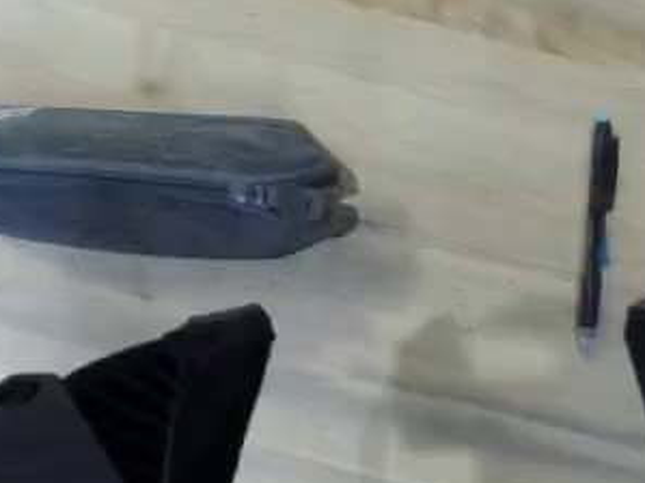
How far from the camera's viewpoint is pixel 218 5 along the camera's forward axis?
51.8 centimetres

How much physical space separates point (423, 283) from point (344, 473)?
0.125 meters

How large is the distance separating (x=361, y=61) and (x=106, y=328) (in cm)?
22.8

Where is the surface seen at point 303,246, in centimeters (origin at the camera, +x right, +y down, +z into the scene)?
(-1.0, 0.3, 46.2)

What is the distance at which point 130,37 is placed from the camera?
52.5 cm

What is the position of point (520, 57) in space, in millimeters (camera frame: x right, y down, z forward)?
(124, -116, 485)

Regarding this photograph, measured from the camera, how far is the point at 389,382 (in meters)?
0.480

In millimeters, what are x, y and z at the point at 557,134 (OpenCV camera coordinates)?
(146, -67, 477)

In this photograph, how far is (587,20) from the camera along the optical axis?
48.1 centimetres

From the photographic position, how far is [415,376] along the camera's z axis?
477 mm

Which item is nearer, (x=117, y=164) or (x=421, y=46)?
(x=117, y=164)

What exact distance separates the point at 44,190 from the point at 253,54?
0.513 feet

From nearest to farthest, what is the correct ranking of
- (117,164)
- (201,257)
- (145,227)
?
(117,164), (145,227), (201,257)

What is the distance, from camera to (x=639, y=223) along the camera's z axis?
46.4 centimetres

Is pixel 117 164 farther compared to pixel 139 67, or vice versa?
pixel 139 67

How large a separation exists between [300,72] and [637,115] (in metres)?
0.212

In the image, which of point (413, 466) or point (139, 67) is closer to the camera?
point (413, 466)

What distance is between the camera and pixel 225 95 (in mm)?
512

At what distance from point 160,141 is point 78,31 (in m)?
0.142

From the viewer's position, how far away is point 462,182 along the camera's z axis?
19.04 inches

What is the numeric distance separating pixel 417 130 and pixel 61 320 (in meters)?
0.249

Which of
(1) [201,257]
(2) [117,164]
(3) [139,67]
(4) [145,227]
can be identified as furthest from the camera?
(3) [139,67]

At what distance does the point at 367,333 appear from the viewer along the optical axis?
484 millimetres
